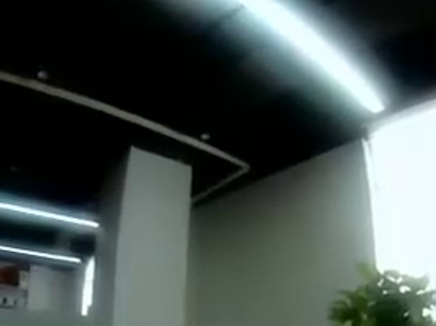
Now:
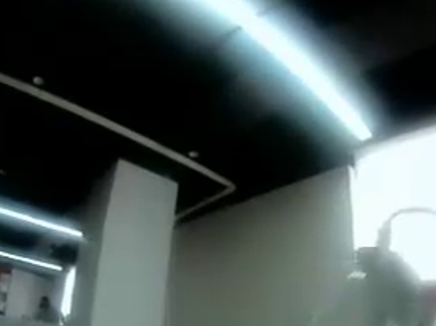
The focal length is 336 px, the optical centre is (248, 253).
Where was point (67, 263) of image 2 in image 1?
[86, 255]
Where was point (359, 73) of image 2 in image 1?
[368, 46]
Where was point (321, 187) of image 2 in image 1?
[336, 162]
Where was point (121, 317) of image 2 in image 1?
[143, 304]
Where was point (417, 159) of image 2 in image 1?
[431, 129]
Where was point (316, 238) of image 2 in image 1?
[334, 213]
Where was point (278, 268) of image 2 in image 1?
[297, 246]
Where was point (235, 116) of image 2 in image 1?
[245, 96]
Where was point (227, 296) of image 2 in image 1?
[248, 277]
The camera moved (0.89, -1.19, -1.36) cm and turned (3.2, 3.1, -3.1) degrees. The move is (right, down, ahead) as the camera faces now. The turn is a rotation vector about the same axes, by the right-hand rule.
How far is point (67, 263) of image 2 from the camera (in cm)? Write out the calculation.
In image 1: (86, 255)
Lens distortion: too large to triangulate
Depth by eye ≈ 453.7 cm
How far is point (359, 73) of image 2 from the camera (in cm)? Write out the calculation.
In image 1: (368, 46)
Lens distortion: too large to triangulate
Depth by eye ≈ 205.9 cm
